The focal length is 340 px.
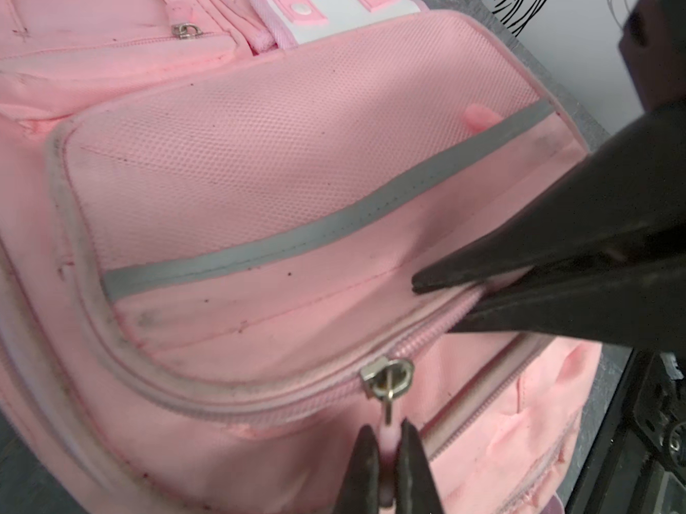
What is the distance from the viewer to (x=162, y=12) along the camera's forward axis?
0.730 ft

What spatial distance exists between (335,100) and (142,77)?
0.094m

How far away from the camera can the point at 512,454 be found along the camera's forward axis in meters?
0.141

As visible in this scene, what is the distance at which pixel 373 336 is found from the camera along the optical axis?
9.6cm

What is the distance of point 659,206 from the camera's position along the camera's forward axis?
60 mm

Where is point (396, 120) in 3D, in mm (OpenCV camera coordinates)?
(26, -60, 158)

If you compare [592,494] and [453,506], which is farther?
[592,494]

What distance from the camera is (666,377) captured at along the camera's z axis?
0.282 metres

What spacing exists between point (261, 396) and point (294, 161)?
8.8cm

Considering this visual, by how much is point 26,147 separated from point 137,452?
0.117 metres

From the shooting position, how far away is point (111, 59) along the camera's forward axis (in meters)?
0.177

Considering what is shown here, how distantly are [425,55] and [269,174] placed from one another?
0.355 feet

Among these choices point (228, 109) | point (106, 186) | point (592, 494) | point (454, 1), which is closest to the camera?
point (106, 186)

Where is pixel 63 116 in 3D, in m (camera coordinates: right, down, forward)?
(-0.121, -0.059, 0.168)

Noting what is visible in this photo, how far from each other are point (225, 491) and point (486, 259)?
9.2cm

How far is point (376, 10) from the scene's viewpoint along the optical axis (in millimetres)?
221

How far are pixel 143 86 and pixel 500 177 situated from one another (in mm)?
173

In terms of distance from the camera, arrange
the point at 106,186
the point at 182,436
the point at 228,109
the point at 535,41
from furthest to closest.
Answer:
the point at 535,41, the point at 228,109, the point at 106,186, the point at 182,436

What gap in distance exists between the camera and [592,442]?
0.837 ft

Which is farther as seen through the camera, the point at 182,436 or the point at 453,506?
the point at 453,506

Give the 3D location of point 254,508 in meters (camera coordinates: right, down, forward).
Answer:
(-0.023, 0.064, 0.100)

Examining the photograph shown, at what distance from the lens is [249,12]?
21.8 centimetres

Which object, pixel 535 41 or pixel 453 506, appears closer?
pixel 453 506
